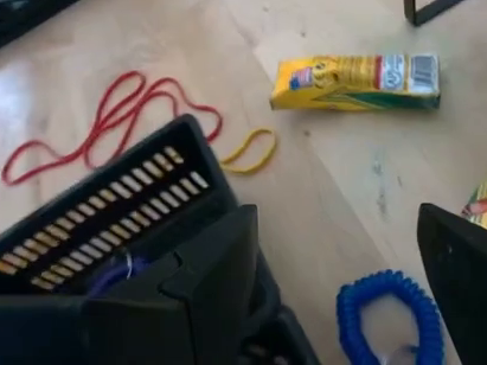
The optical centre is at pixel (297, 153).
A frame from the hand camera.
Starting at the gripper's fingertips, how far do you go along each camera axis (x right, y down, z forward) to get to the blue coil? Answer in millimetres as x, y, z.
30, 40, 64
What move, in millimetres along the camera axes (x right, y down, z forward), would bring the gripper's fingertips exactly to the yellow packet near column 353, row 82?
19, -58, 103
